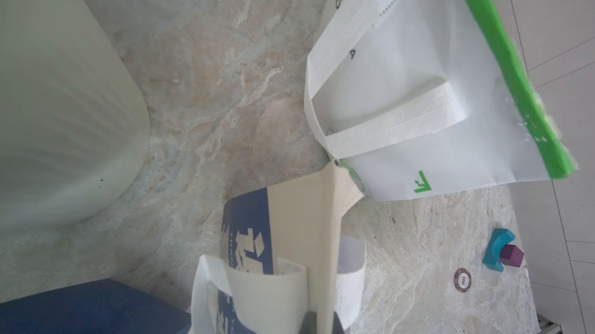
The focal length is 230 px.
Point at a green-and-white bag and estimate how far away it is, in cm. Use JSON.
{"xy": [425, 107], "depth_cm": 15.9}
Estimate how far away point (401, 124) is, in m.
0.182
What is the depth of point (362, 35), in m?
0.167
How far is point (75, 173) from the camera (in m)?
0.174
